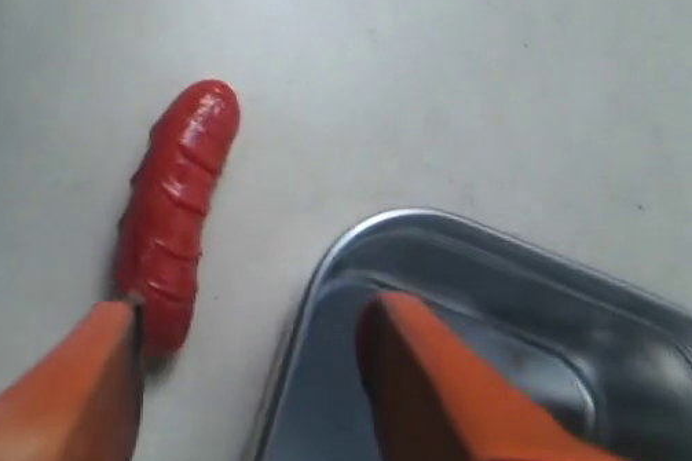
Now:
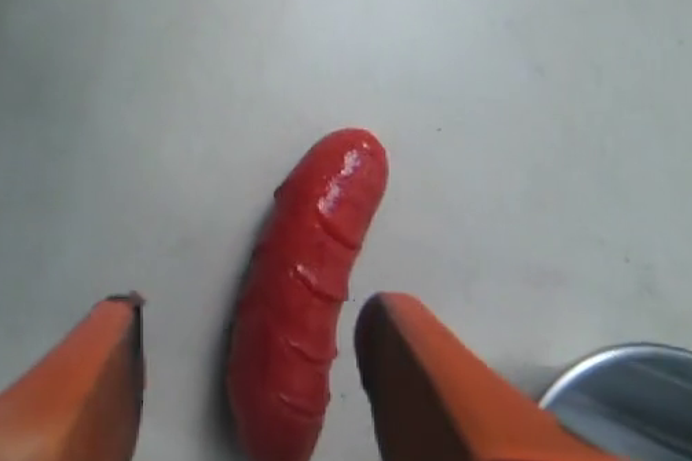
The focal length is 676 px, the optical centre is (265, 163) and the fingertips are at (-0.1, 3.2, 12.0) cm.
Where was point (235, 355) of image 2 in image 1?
[116, 257]
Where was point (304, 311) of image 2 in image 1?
[168, 218]
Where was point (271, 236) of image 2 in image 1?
[145, 165]
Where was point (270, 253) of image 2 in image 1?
[143, 179]
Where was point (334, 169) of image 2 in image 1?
[193, 110]
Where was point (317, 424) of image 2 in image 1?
[187, 310]
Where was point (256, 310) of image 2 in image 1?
[131, 222]
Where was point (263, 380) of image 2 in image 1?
[136, 273]
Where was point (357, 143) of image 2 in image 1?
[210, 89]
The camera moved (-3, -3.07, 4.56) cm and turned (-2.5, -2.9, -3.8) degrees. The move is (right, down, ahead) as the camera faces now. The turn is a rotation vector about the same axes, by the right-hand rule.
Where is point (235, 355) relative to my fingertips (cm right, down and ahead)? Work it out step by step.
In image 1: (116, 257)
Lens distortion: small
With the camera's turn undone = (116, 257) rotated by (2.5, 2.9, 3.8) degrees = (147, 218)
Shift in y = 218 - 355 = -137 px
Pixels from centre = 218 - 163 = 55 px
Depth = (focal length * move down - pixels from centre * move ahead) / shift = (676 * (-3.07) - 55 * 4.56) / (-137) = (-2075.32 - 250.8) / (-137) = -2326.12 / (-137) = 17.0 cm
Right of the camera = (x - centre x) * depth / focal length = (235 - 265) * 17.0 / 676 = -0.8 cm
Down from the camera = (y - centre y) * depth / focal length = (355 - 163) * 17.0 / 676 = 4.8 cm
Offset = (right, down, depth) - fingertips = (-0.8, 4.8, 17.0) - (-0.1, 3.2, 12.0) = (-0.7, 1.6, 5.0) cm
If I closed now, would that point be between the fingertips? no
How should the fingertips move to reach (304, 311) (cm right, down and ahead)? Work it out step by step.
In image 1: (168, 218)
Lens distortion: small
With the camera's turn undone = (168, 218) rotated by (2.5, 2.9, 3.8) degrees = (200, 183)
Shift in y = 183 - 311 = -128 px
Pixels from centre = 183 - 163 = 20 px
Depth = (focal length * move down - pixels from centre * move ahead) / shift = (676 * (-3.07) - 20 * 4.56) / (-128) = (-2075.32 - 91.2) / (-128) = -2166.52 / (-128) = 16.9 cm
Right of the camera = (x - centre x) * depth / focal length = (304 - 265) * 16.9 / 676 = 1.0 cm
Down from the camera = (y - centre y) * depth / focal length = (311 - 163) * 16.9 / 676 = 3.7 cm
Offset = (right, down, depth) - fingertips = (1.0, 3.7, 16.9) - (-0.1, 3.2, 12.0) = (1.1, 0.5, 4.9) cm
If I closed now, would that point be between the fingertips? no
